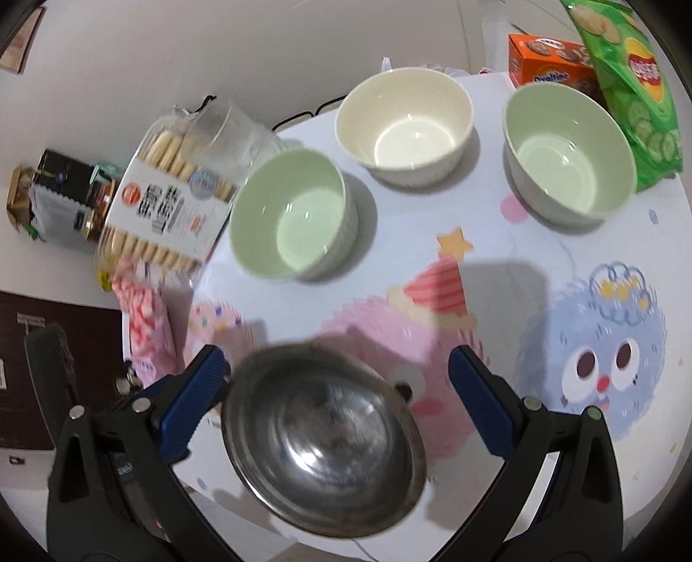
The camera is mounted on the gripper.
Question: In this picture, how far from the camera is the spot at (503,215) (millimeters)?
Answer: 180 mm

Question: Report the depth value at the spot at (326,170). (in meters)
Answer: 0.219 m

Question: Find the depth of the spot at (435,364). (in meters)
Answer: 0.186 m

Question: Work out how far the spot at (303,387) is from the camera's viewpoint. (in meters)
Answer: 0.219 m

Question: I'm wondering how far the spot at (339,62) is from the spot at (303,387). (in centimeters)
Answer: 92.1 cm

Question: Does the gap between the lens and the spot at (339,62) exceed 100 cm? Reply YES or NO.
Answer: NO

